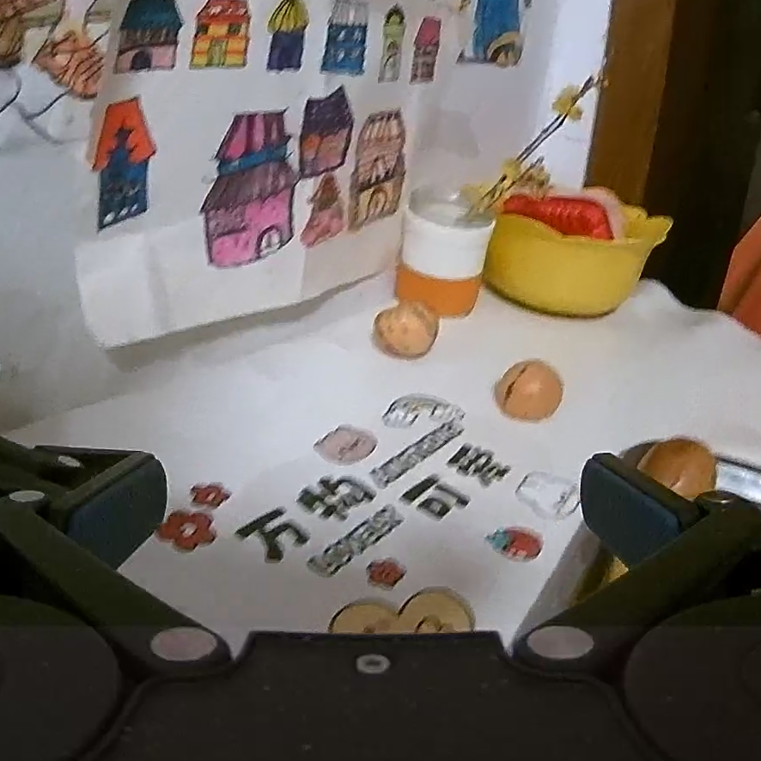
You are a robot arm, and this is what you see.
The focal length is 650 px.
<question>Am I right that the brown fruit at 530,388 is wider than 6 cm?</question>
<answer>no</answer>
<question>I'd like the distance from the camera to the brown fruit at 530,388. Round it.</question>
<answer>45 cm</answer>
